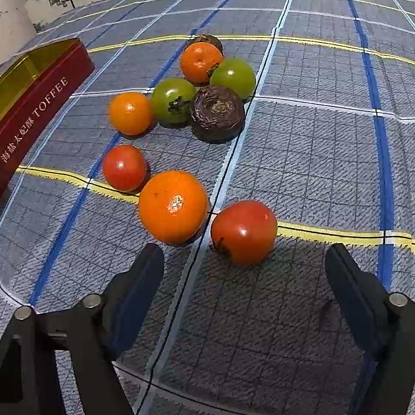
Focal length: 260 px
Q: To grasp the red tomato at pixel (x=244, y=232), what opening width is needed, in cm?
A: 3.1
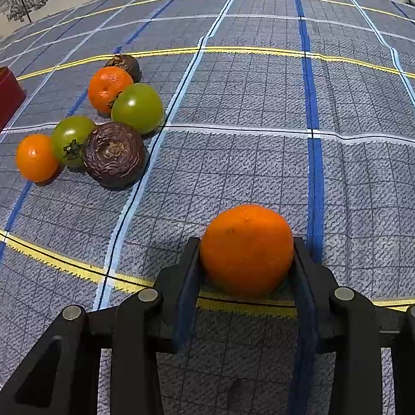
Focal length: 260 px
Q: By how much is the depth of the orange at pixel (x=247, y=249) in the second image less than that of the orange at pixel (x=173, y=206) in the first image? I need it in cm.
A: 3.1
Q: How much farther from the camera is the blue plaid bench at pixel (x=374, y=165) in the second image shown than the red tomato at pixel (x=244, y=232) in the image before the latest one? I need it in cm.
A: 3.2
